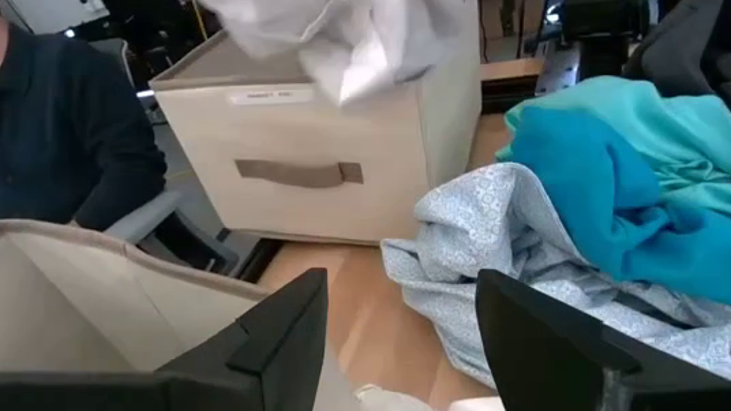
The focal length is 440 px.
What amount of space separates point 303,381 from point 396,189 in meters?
0.37

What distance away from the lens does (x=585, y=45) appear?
598mm

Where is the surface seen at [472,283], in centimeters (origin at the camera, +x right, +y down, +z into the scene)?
(8.4, 6.2, 35.0)

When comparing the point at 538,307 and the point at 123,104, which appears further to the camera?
the point at 123,104

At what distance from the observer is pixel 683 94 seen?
0.33 metres

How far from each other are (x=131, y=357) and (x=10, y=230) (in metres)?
0.16

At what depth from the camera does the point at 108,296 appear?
321 millimetres

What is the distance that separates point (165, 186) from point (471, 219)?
3.073ft

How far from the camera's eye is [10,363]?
323mm

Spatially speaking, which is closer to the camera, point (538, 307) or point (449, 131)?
point (538, 307)

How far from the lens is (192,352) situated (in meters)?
0.07

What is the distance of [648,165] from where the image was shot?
0.30 meters

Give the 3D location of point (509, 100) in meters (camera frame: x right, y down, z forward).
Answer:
(0.221, -0.162, 0.691)

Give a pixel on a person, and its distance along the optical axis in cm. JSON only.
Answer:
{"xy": [29, 118], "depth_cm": 92.8}

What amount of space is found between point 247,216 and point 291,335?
0.50 meters

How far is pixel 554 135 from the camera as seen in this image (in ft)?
1.02

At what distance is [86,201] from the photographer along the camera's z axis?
934 mm

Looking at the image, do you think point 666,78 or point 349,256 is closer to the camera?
point 666,78
